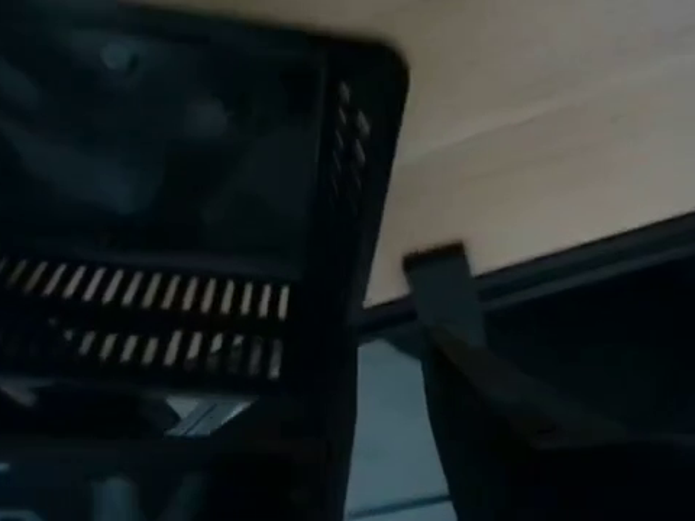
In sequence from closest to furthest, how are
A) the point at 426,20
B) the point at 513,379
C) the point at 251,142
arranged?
the point at 513,379 → the point at 426,20 → the point at 251,142

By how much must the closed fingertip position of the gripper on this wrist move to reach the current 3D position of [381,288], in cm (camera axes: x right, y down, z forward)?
(0.4, -0.8, 9.8)

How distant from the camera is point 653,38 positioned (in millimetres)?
143

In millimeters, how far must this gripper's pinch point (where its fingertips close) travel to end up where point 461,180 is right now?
88

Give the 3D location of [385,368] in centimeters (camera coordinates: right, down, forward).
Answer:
(1.9, 5.4, 23.4)

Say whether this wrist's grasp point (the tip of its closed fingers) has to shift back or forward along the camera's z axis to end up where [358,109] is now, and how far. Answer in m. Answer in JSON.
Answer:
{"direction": "forward", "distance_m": 0.040}

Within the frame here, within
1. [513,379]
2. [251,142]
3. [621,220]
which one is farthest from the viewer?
[621,220]

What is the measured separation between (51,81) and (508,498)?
17.1 centimetres

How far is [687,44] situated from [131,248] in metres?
0.208

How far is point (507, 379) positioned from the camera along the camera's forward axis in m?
0.075

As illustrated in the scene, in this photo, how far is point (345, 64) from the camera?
14.4 centimetres

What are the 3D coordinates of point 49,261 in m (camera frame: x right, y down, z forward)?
(-0.122, 0.000, 0.193)

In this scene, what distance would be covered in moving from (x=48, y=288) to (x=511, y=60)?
0.192m

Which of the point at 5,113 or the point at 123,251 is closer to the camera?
the point at 5,113

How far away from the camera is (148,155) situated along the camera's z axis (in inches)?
6.52

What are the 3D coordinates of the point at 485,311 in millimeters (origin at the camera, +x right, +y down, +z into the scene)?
(62, 23, 210)

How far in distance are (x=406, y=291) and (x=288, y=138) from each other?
0.085 metres

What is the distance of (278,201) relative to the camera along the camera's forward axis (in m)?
0.177

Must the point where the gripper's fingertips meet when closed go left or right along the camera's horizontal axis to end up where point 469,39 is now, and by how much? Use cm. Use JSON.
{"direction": "right", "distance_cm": 2.6}

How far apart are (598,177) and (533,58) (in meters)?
0.055

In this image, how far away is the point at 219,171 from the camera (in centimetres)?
16.9

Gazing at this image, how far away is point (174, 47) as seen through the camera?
14.3cm

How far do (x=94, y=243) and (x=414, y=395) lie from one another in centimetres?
17.0

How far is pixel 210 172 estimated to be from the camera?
0.555ft

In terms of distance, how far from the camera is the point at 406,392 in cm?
24.7

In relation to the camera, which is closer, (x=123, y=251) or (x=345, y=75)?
(x=345, y=75)

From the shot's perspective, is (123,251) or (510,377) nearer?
(510,377)
